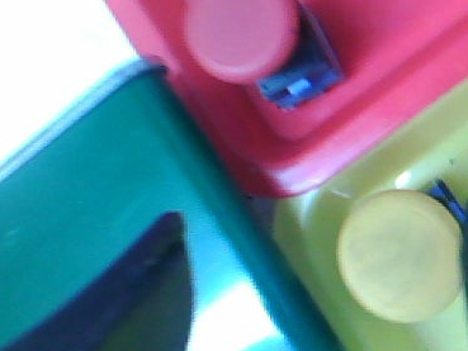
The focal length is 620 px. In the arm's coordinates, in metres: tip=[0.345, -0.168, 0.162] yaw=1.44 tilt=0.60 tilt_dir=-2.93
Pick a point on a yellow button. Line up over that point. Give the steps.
Yellow button: pixel (400, 238)
Going straight down, the gripper lands at: (387, 239)
Gap right in the image ≈ 0.003 m
Gap up in the image ≈ 0.000 m
Image right, in the arm's axes = (cos(yaw), sin(yaw)) = (cos(1.44), sin(1.44)) = (0.130, 0.991)
Image up, in the arm's axes = (-sin(yaw), cos(yaw)) = (-0.991, 0.130)
Move = gap right · image right + gap up · image up = 0.003 · (0.130, 0.991) + 0.000 · (-0.991, 0.130) = (0.000, 0.003) m
Target = tip + move = (0.345, -0.168) + (0.000, 0.003) = (0.345, -0.165) m
Distance to move = √(0.000² + 0.003²) = 0.003 m
Already lined up (within 0.02 m)? 0.003 < 0.02, so yes
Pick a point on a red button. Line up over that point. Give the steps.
Red button: pixel (244, 13)
Going straight down, the gripper lands at: (387, 239)
Gap right in the image ≈ -0.043 m
Gap up in the image ≈ 0.071 m
Image right, in the arm's axes = (cos(yaw), sin(yaw)) = (cos(1.44), sin(1.44)) = (0.130, 0.991)
Image up, in the arm's axes = (-sin(yaw), cos(yaw)) = (-0.991, 0.130)
Move = gap right · image right + gap up · image up = -0.043 · (0.130, 0.991) + 0.071 · (-0.991, 0.130) = (-0.076, -0.033) m
Target = tip + move = (0.345, -0.168) + (-0.076, -0.033) = (0.269, -0.201) m
Distance to move = √((-0.076)² + (-0.033)²) = 0.083 m
Already lined up (within 0.02 m)? 0.083 ≥ 0.02, so no
